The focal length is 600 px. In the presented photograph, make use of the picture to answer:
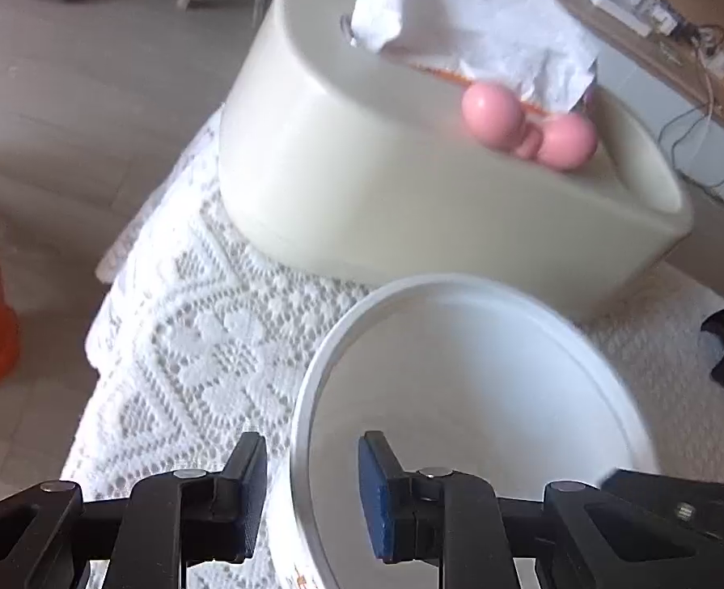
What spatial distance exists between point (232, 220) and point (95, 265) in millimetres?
497

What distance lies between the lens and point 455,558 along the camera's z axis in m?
0.07

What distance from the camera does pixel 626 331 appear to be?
38.7 cm

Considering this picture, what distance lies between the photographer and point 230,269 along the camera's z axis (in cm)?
27.4

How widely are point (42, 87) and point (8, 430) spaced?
567mm

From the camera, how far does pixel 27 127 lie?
0.77 meters

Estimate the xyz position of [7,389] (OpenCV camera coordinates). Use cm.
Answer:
(-37.8, 10.3, 56.5)

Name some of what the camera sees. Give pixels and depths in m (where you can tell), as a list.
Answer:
- round white plastic bowl (472,406): 0.202 m
- white lace tablecloth (188,349)

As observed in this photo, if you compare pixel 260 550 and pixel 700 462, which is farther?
pixel 700 462

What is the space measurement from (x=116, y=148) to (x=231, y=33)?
0.42m

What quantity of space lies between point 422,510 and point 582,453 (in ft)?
0.41

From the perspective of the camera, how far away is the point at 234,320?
0.26 metres

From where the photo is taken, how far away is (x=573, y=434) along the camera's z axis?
0.20m

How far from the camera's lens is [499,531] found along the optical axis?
0.08m

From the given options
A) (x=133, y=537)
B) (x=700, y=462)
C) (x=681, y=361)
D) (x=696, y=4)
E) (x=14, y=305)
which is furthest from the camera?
(x=696, y=4)

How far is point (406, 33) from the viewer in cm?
23.9

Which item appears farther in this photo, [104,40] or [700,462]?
[104,40]

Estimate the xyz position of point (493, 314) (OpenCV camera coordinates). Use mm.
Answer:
(44, 7, 202)
